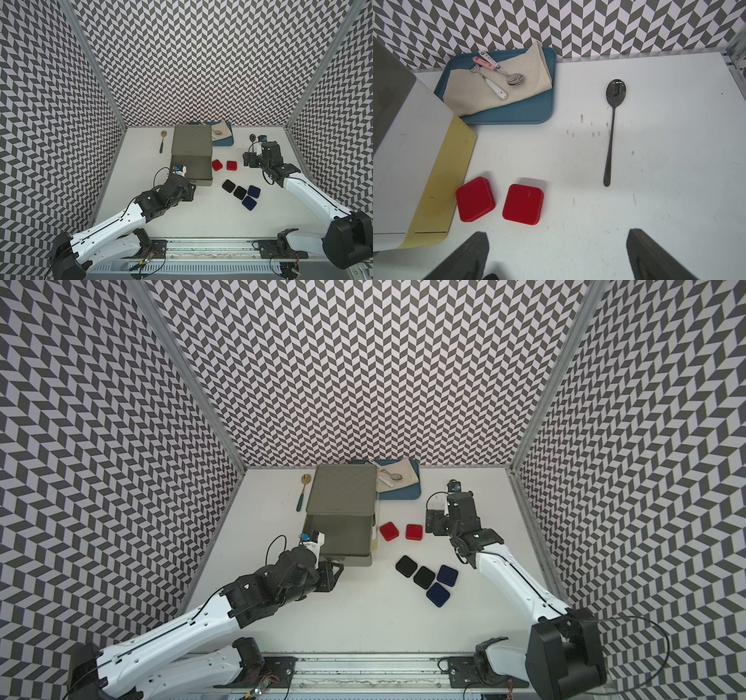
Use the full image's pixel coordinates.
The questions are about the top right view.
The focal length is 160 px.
### Determine whether the red boxes at (522, 204) is narrower than 80 mm.
Yes.

